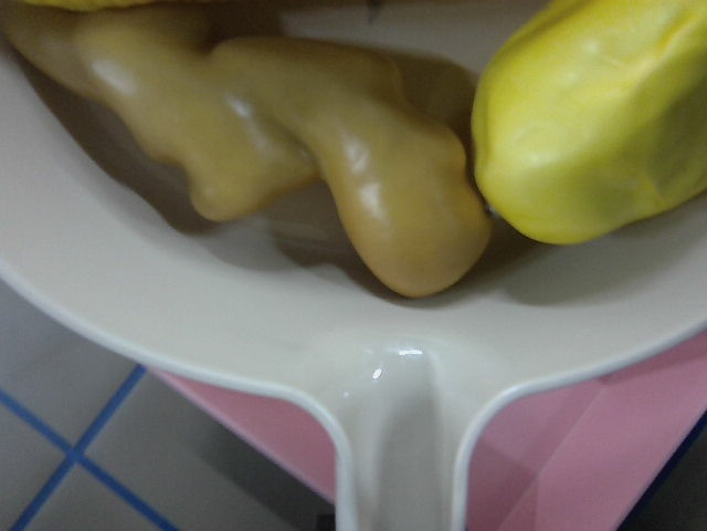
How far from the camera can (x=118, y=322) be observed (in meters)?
0.122

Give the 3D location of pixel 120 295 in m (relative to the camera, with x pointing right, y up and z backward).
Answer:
(-0.059, -0.007, -0.131)

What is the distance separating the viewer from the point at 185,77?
0.134 metres

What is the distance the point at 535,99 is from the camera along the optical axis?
0.396ft

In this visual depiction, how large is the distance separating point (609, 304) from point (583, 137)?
4.6 cm

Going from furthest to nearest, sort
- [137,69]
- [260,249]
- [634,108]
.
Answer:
[260,249], [137,69], [634,108]

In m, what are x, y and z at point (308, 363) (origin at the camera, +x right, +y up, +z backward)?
(-0.012, -0.024, -0.132)

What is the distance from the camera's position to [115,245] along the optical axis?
0.145 meters

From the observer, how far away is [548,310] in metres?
0.141

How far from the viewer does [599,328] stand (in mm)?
130

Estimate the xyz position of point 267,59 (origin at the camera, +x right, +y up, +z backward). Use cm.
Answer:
(-2.3, 5.5, -13.4)

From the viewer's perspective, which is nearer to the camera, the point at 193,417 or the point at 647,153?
the point at 647,153

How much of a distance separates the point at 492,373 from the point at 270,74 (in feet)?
0.313

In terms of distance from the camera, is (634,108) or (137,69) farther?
(137,69)

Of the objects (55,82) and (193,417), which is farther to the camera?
(193,417)

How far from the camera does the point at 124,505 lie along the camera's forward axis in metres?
0.436

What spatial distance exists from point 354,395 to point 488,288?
55 millimetres

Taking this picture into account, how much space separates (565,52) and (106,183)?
133mm

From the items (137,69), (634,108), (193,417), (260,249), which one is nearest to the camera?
(634,108)

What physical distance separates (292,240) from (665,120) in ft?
0.364

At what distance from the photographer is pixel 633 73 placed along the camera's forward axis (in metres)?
0.110

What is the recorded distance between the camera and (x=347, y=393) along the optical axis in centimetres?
12.7

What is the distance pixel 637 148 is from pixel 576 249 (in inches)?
1.62
